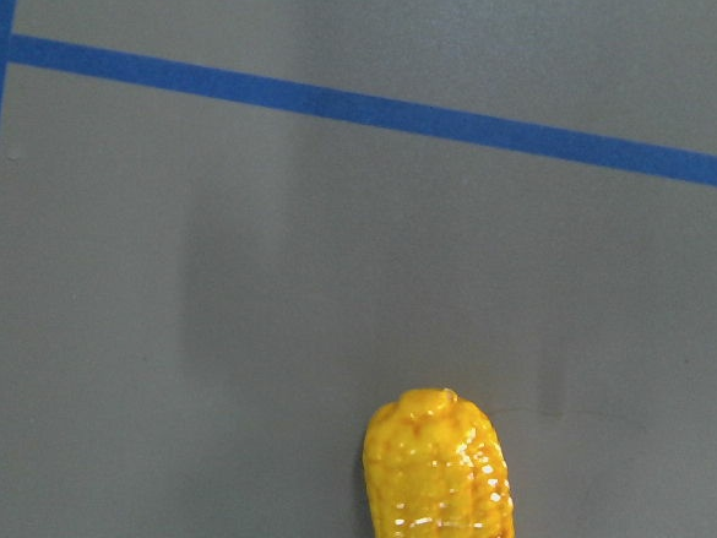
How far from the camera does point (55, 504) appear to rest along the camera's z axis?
8.32 inches

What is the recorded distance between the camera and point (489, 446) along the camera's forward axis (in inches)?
6.55

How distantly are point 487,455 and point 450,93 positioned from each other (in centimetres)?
11.8

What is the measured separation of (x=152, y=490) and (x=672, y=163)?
0.217 m

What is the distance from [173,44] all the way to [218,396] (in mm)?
124

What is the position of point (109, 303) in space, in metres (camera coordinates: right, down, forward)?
(-0.089, 0.012, 0.205)

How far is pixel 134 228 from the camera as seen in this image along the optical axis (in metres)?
0.202

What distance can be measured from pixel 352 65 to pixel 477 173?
0.056 metres

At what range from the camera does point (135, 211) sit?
0.662ft

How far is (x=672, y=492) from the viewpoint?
0.648ft

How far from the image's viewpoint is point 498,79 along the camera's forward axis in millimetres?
191

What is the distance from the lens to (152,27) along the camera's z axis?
0.197 meters

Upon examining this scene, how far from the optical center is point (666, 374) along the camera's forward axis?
0.638ft

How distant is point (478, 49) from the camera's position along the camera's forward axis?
19.1 centimetres

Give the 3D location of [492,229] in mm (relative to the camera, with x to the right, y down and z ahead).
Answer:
(46, -14, 195)

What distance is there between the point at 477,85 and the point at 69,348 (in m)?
0.172

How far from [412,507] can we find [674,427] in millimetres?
102

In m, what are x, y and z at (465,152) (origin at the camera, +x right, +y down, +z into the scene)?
(0.037, -0.040, 0.193)
